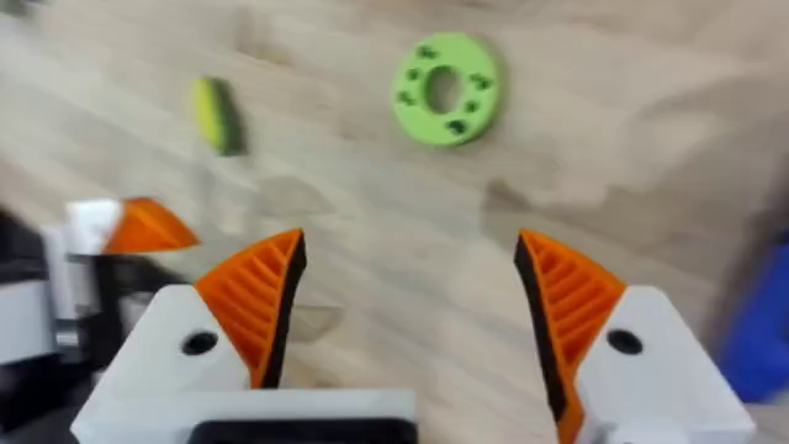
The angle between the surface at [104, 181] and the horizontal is 0°.
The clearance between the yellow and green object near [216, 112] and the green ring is 19.1 centimetres.
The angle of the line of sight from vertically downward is 29°.
